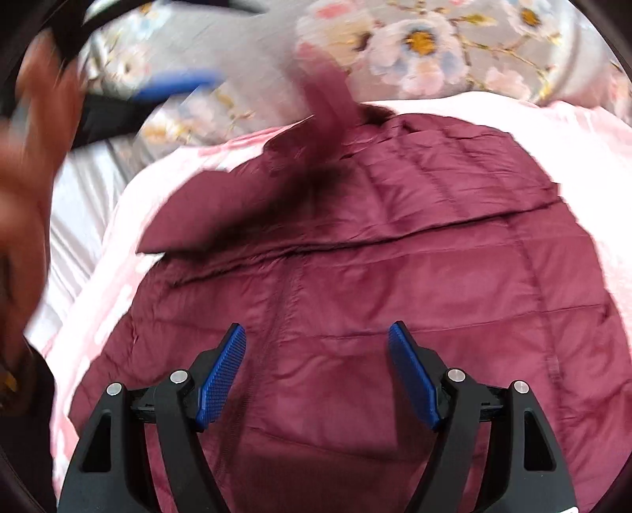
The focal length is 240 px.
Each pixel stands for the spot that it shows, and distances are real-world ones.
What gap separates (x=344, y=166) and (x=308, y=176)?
0.157 feet

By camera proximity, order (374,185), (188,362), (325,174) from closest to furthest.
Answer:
(188,362) < (374,185) < (325,174)

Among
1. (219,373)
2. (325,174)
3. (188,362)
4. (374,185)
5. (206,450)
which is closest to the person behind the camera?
(219,373)

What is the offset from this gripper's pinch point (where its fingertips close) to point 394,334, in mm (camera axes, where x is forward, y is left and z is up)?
(-22, -35, 4)

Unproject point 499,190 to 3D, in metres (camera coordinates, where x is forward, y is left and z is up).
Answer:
(0.164, -0.160, 0.065)

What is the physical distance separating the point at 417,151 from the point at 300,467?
30.1cm

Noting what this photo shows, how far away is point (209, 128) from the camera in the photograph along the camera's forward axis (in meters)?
0.561

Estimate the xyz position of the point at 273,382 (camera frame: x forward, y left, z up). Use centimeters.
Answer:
(13.1, 2.6, -7.0)

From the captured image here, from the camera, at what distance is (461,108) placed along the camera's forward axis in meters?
0.358

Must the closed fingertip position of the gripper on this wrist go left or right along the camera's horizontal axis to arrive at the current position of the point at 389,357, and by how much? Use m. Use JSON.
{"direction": "right", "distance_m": 0.037}

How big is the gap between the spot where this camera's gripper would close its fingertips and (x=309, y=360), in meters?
0.021

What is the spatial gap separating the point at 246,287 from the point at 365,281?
0.328 feet

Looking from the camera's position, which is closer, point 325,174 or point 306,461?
point 306,461

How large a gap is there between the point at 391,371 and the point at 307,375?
1.84 inches

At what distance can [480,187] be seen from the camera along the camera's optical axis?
176mm

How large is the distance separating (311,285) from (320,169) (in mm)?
185

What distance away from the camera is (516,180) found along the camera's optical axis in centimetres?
16.2

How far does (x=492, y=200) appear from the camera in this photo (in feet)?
0.532

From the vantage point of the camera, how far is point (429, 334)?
0.119 metres

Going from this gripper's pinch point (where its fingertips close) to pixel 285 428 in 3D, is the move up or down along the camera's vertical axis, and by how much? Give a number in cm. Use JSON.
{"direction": "down", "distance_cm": 4.8}

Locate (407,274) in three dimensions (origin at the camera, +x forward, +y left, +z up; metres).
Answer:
(0.154, -0.060, -0.006)

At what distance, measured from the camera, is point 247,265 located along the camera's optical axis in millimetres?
221

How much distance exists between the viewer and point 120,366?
18.9cm

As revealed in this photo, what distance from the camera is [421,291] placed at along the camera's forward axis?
0.465 feet

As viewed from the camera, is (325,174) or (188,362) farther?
(325,174)

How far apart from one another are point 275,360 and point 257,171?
13.35 inches

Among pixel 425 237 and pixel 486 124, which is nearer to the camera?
pixel 425 237
